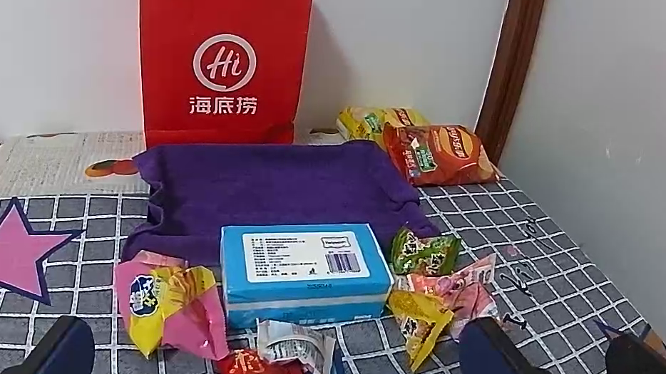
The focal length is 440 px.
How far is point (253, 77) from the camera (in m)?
0.593
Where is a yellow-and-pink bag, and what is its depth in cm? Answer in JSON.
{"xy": [172, 306], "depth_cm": 35.2}
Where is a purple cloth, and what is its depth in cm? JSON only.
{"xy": [279, 192], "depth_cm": 59.2}
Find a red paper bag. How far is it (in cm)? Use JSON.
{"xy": [225, 57], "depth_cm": 56.6}
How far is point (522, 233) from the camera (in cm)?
57.2
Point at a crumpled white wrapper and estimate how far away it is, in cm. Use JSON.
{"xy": [296, 345], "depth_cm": 34.9}
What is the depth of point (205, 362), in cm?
36.4
